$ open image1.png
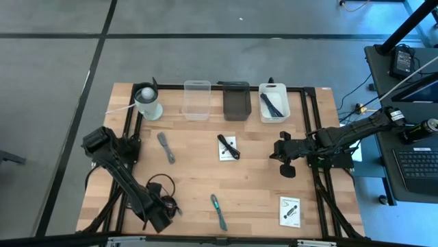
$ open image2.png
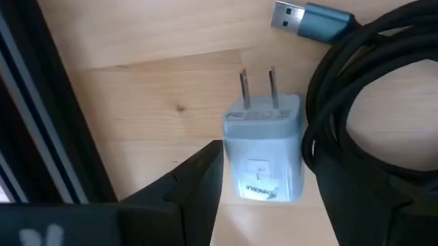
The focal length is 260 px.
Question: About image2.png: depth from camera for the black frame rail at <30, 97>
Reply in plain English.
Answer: Approximately 5.5 inches.

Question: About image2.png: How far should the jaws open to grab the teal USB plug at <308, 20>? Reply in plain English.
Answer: 0.5 inches or so.

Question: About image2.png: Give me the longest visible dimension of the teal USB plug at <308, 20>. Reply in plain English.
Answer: around 1.3 inches

